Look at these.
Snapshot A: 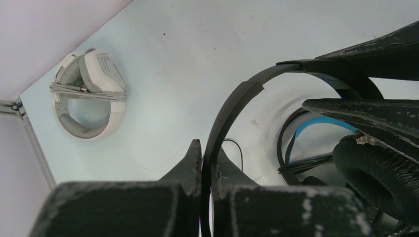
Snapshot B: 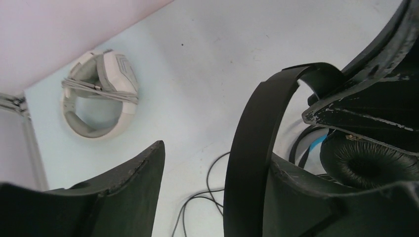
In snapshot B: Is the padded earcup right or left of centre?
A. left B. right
B

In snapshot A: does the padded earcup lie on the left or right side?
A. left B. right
B

